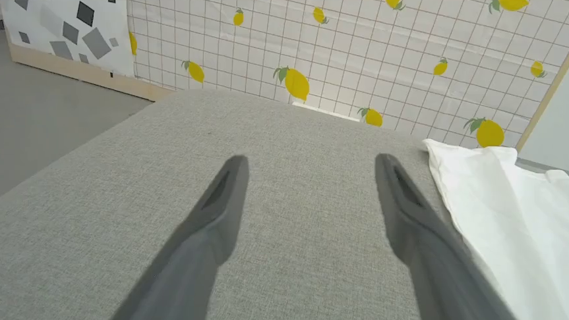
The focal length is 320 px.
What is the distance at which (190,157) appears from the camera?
35.8cm

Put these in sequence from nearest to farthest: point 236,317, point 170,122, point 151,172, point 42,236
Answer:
1. point 236,317
2. point 42,236
3. point 151,172
4. point 170,122

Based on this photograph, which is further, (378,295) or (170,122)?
(170,122)

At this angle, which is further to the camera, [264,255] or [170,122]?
[170,122]

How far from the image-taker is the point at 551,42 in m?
0.77

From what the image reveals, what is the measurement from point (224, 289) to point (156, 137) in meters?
0.22

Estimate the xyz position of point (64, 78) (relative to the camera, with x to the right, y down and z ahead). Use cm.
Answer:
(-85.5, -31.8, 126.1)

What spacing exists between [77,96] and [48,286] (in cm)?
115.5

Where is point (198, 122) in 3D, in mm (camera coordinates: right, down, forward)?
(-112, -49, 424)

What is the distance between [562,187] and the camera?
15.80 inches

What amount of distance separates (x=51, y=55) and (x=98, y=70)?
204 mm

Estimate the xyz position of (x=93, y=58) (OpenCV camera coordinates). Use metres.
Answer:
(-0.688, -0.366, 1.165)

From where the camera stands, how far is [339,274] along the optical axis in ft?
0.83

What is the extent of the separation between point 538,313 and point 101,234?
345 millimetres

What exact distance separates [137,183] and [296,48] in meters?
0.75

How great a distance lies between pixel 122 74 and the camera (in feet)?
3.83

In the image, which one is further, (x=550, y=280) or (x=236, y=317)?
(x=550, y=280)

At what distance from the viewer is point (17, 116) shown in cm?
102.4

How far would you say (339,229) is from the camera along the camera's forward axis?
291mm

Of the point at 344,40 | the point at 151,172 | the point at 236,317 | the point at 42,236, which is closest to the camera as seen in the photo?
the point at 236,317

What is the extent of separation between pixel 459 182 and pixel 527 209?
0.252 ft

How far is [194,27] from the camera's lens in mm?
1002

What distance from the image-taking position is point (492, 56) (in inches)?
32.36
